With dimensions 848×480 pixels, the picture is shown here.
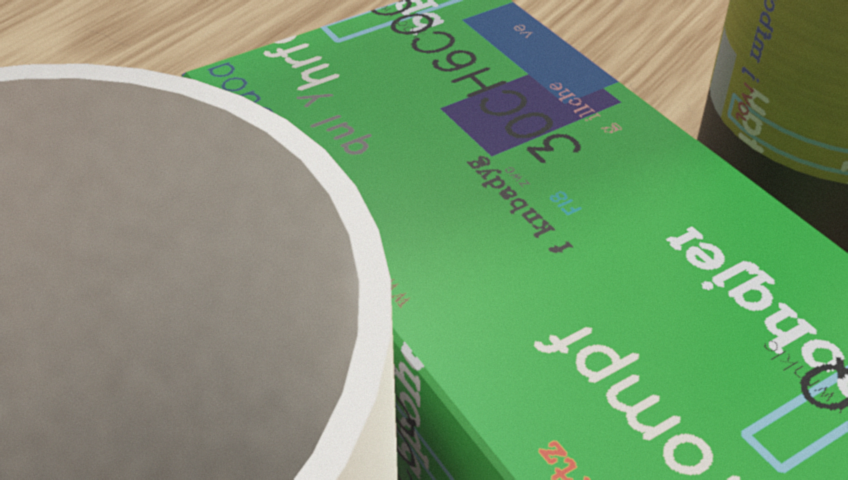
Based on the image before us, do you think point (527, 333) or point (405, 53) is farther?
point (405, 53)

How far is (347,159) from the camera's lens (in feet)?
0.53

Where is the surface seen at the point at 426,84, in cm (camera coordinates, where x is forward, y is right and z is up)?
(17.6, 0.0, 2.7)

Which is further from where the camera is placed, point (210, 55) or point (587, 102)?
point (210, 55)

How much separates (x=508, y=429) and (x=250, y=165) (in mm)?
45

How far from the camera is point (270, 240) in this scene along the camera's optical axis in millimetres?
130

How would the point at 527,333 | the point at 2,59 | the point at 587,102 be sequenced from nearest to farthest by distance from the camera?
1. the point at 527,333
2. the point at 587,102
3. the point at 2,59

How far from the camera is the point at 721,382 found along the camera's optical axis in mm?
129

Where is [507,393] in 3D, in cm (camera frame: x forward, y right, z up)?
(12.8, 1.1, -1.9)

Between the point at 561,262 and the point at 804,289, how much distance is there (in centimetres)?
3.4

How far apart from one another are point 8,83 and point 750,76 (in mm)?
153

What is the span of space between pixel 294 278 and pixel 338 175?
0.081 feet

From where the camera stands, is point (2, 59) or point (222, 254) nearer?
point (222, 254)

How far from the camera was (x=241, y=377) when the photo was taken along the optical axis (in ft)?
0.52

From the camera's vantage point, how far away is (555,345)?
0.13m

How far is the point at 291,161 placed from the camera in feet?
0.38

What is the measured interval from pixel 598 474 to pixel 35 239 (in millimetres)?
83

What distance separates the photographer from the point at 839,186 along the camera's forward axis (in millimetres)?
215

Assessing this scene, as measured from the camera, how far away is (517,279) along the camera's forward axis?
142 mm

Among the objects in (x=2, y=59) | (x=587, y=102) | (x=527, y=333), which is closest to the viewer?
(x=527, y=333)

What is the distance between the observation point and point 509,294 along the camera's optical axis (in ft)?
0.46

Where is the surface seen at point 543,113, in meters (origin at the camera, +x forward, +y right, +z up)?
(0.170, 0.020, 0.021)

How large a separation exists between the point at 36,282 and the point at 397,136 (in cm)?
6.0
